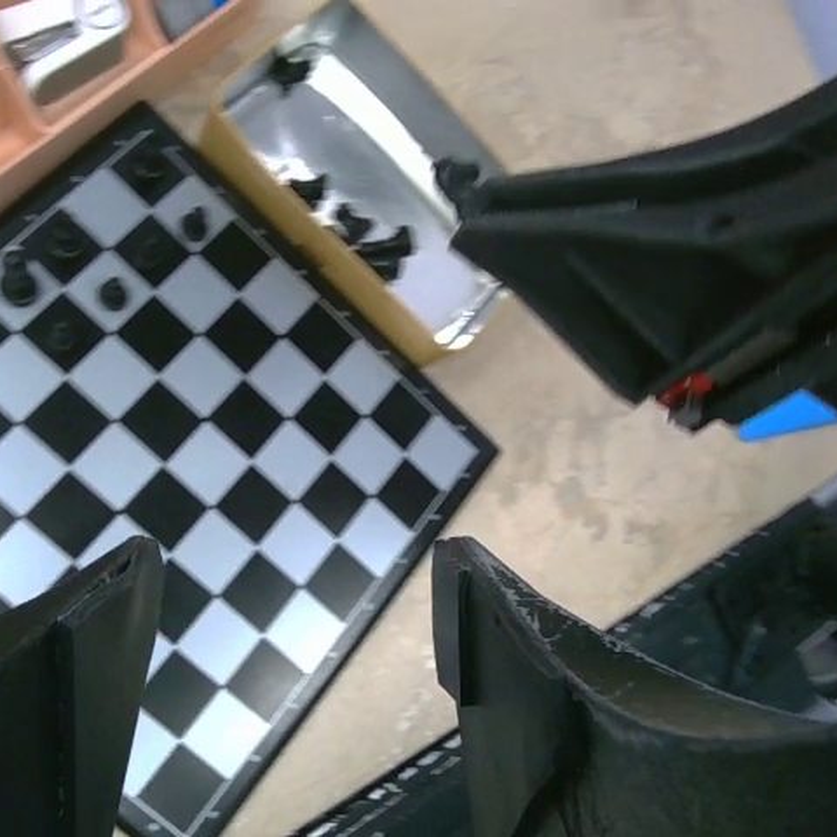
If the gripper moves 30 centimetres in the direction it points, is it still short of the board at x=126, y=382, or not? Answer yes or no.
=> No.
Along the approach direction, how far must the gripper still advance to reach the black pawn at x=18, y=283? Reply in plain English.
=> I'd say 20 centimetres.
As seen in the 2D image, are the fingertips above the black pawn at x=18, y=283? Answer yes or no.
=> No.
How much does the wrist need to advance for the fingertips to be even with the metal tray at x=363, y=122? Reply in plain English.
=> It's 37 centimetres.
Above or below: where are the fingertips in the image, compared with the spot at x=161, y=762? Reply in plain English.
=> The fingertips appear above the spot at x=161, y=762 in the image.
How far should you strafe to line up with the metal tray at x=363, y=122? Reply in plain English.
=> Maybe 2 centimetres to the right.
